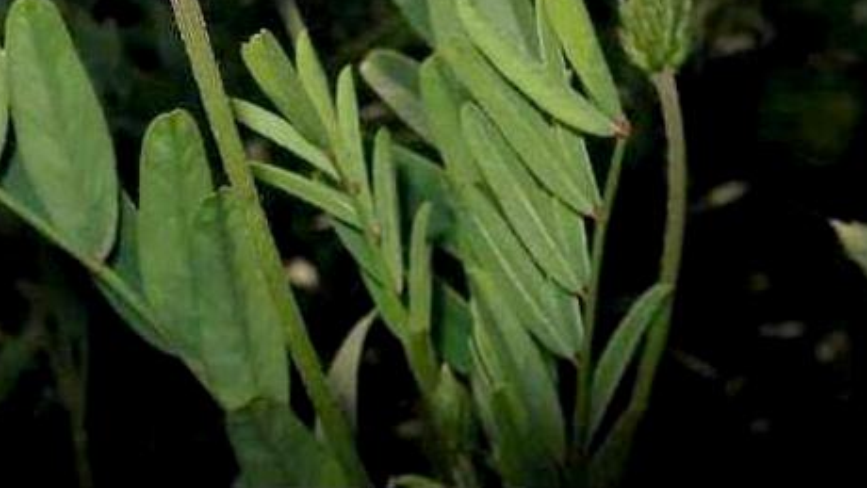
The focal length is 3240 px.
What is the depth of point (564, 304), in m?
0.313
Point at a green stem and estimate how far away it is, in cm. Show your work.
Position in the image: (670, 244)
Edges: (624, 462), (673, 74)
Size in the image = sqrt((673 - 624)^2 + (462 - 74)^2) = 391 px
Physical size: about 3.7 cm
Distance = focal length * physical size / size in the image = 3240 * 3.7 / 391 = 30.7 cm
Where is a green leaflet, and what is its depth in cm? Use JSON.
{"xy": [61, 129], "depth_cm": 29.9}
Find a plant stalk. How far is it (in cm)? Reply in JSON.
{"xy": [253, 206], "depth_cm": 27.6}
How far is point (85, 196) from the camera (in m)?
0.300
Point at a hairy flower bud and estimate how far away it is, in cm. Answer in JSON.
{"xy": [654, 10], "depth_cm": 30.0}
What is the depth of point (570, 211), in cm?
30.8
